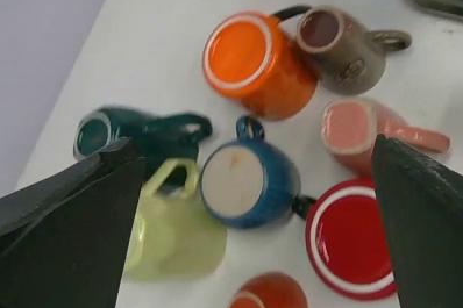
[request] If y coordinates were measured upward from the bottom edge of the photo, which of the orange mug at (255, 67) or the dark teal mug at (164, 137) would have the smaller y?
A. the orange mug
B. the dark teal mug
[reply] B.
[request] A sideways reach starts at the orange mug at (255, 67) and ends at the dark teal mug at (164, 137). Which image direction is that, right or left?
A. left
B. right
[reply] A.
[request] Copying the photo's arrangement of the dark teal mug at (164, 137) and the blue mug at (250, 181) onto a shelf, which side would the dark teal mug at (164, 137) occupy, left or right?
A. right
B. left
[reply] B.
